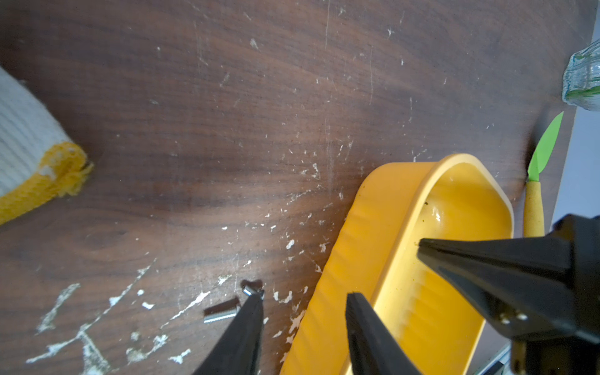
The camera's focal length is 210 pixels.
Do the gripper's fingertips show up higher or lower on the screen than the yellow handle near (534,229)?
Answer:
lower
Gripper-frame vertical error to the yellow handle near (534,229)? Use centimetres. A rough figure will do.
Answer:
13 cm down
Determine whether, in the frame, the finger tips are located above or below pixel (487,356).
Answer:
above
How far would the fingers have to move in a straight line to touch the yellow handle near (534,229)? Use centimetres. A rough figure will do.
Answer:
approx. 45 cm
